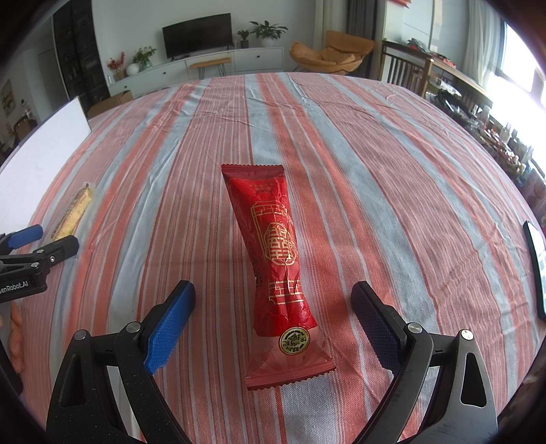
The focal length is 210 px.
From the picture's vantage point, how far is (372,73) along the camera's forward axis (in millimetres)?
1720

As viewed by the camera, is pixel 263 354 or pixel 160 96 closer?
pixel 263 354

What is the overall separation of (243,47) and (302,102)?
263.8 centimetres

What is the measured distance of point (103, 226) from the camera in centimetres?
15.3

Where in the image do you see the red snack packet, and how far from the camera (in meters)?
[278,259], 0.094 meters

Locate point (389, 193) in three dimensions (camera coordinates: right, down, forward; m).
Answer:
(0.108, -0.030, 0.169)

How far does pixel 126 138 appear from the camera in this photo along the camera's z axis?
0.26 m

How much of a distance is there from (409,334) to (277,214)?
3.20 inches

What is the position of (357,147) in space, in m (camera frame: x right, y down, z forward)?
(0.098, -0.089, 0.213)

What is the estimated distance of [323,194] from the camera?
0.549 ft

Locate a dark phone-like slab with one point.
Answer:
[536,266]

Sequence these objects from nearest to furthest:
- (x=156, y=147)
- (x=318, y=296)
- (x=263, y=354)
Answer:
(x=263, y=354)
(x=318, y=296)
(x=156, y=147)

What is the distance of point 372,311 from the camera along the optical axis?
0.280 feet

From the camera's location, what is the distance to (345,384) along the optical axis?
0.08 meters

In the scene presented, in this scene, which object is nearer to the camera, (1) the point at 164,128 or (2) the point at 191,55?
(1) the point at 164,128

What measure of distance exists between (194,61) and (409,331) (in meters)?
2.92

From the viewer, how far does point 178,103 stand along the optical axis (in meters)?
0.33

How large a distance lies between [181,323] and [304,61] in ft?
6.72

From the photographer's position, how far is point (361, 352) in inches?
3.73
